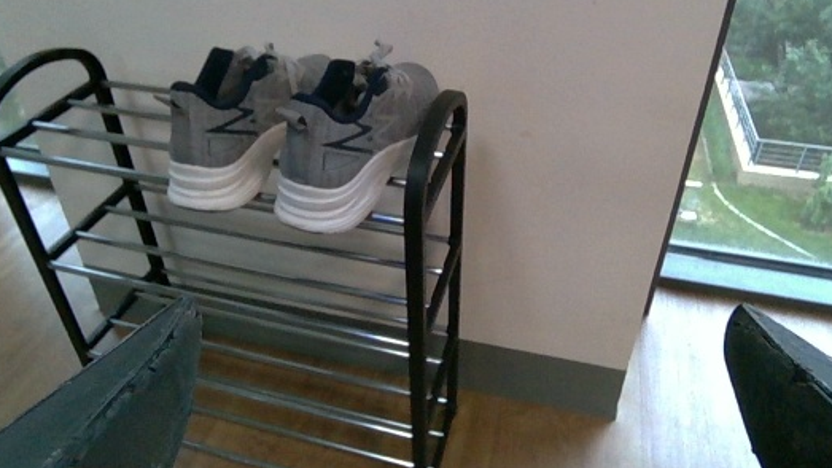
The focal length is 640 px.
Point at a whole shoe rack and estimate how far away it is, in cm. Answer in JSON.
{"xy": [328, 381], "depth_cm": 100.0}
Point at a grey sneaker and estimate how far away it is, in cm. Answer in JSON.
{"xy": [353, 129], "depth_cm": 51.5}
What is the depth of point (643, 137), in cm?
65.3
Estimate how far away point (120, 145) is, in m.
0.82
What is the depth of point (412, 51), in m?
0.66
